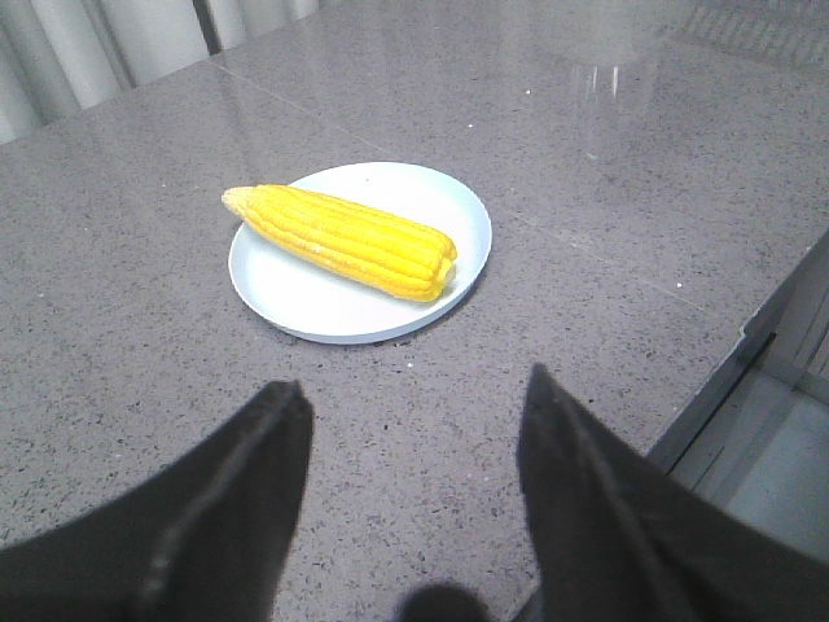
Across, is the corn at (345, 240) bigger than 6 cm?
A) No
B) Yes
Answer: A) No
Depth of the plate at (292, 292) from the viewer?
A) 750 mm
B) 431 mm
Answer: B) 431 mm
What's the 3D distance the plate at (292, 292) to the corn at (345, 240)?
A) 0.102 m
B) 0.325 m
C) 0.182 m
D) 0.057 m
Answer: D) 0.057 m
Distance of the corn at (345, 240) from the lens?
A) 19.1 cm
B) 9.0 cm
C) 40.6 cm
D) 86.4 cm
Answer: C) 40.6 cm
